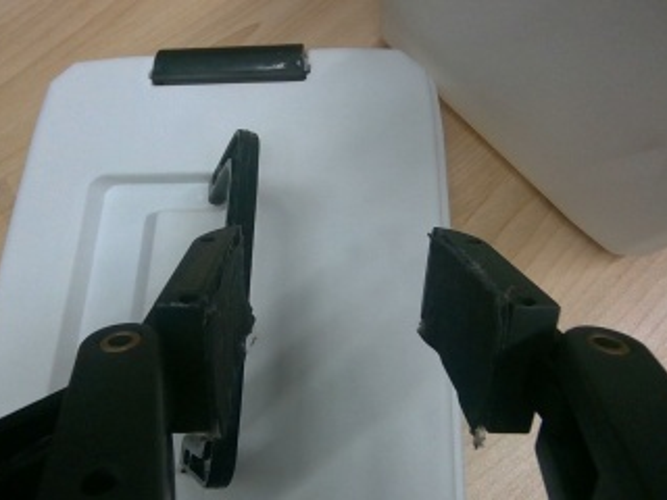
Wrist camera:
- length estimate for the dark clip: 68 mm.
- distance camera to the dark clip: 195 mm.
